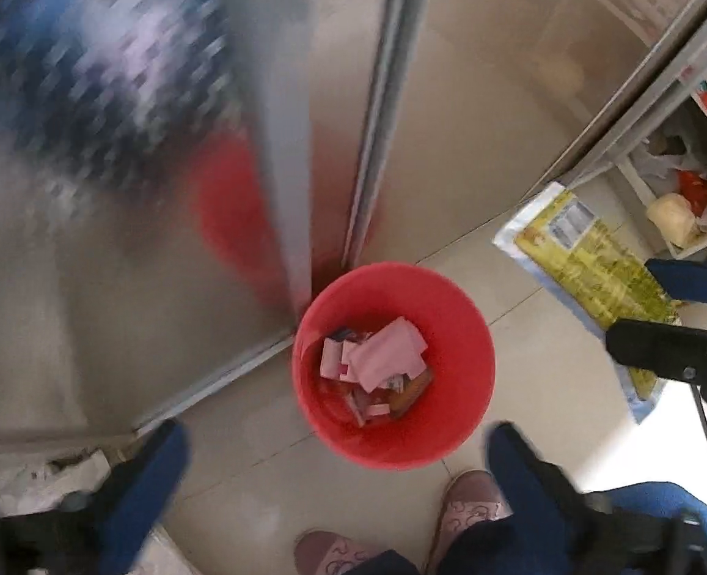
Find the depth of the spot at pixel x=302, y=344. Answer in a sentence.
The spot at pixel x=302, y=344 appears at a camera distance of 38.1 centimetres.
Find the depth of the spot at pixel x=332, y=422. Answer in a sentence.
The spot at pixel x=332, y=422 appears at a camera distance of 45.2 centimetres.
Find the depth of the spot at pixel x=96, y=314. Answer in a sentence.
The spot at pixel x=96, y=314 appears at a camera distance of 17.2 centimetres.
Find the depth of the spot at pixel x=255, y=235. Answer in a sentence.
The spot at pixel x=255, y=235 appears at a camera distance of 21.4 centimetres.
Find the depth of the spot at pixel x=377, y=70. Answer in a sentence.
The spot at pixel x=377, y=70 appears at a camera distance of 13.9 centimetres.
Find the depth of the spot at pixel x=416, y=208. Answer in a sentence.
The spot at pixel x=416, y=208 appears at a camera distance of 35.5 centimetres.
